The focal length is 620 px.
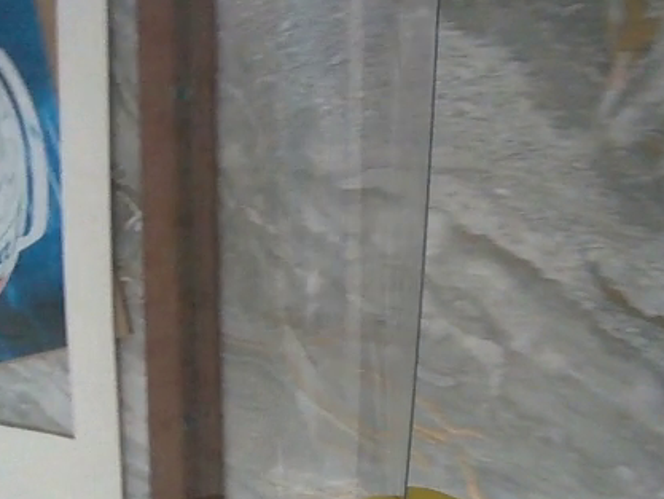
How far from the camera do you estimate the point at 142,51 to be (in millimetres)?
235

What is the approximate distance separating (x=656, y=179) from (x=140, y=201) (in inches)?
6.91

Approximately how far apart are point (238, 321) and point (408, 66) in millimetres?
103

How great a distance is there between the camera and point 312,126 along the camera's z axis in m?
0.204

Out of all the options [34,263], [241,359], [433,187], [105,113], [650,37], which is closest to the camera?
[650,37]

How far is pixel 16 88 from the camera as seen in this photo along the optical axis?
10.39 inches

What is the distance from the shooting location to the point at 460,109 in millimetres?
181

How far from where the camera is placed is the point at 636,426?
0.160 m

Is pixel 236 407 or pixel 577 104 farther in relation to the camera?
pixel 236 407

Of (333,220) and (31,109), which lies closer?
(333,220)

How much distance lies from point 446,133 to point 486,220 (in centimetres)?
2.9

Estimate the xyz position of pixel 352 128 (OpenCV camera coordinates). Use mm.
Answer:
(7, -38, 198)

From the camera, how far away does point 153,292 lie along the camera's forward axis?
0.237 meters

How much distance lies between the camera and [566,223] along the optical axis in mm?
168

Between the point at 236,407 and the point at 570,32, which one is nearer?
the point at 570,32

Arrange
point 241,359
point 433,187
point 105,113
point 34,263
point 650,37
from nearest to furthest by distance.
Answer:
point 650,37, point 433,187, point 241,359, point 105,113, point 34,263

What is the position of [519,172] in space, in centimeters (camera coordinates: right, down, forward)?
(5.3, -2.2, 17.4)

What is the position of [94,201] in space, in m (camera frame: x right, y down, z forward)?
(-0.090, -0.018, 0.247)

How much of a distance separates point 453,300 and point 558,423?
0.047 m

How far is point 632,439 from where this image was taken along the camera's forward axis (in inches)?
6.33

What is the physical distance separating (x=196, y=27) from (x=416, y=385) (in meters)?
0.143

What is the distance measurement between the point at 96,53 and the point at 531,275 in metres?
0.179

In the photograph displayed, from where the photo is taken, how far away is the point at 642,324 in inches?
6.27
